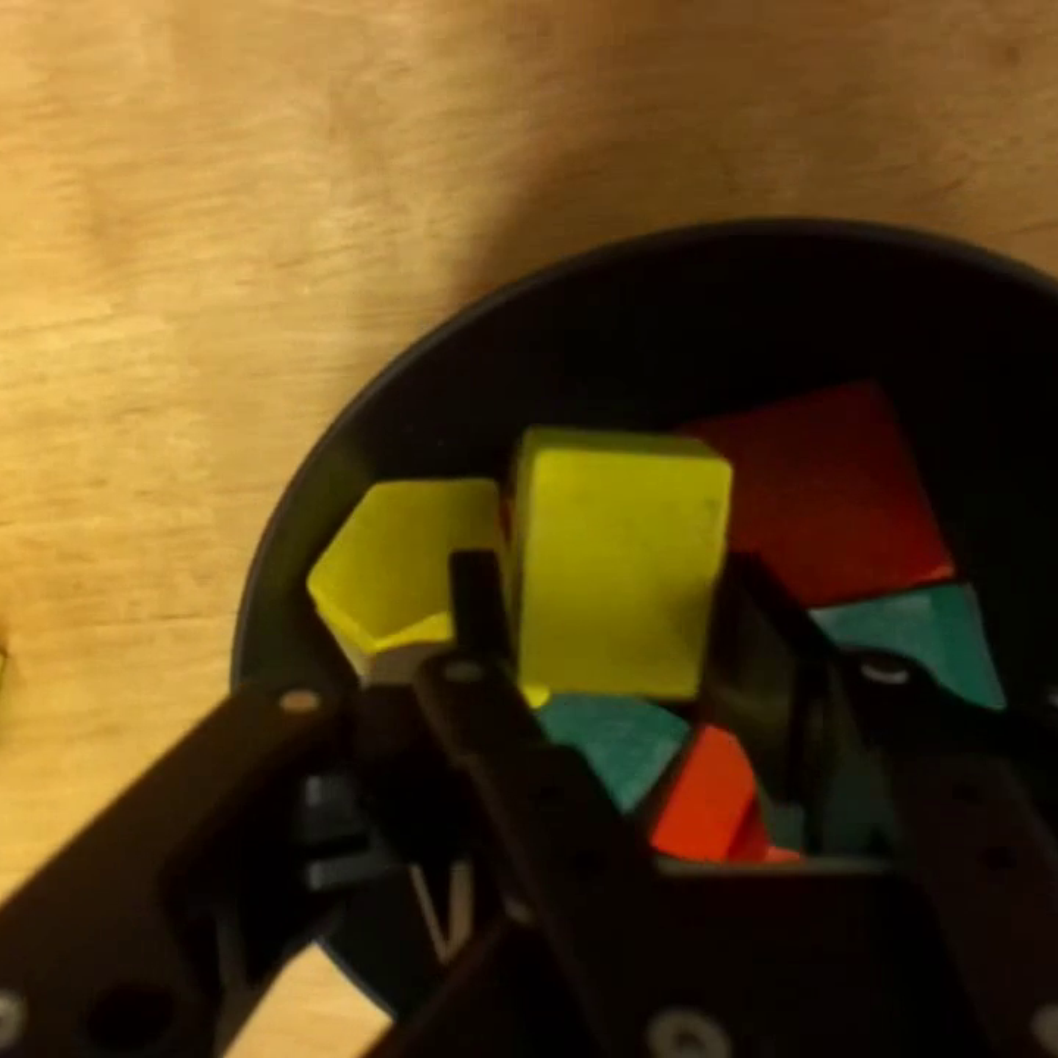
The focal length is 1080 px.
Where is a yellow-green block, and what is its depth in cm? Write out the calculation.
Pixel: (622, 494)
Edge pixels: (519, 557), (719, 570)
Size in the image = √((719 − 519)² + (570 − 557)²) = 200 px
Real size ≈ 3.0 cm
Depth = focal length × real size / size in the image = 1080 × 3.0 / 200 = 16.2 cm
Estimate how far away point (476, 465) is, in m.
0.22
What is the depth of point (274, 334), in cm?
23.1
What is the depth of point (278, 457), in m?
0.24
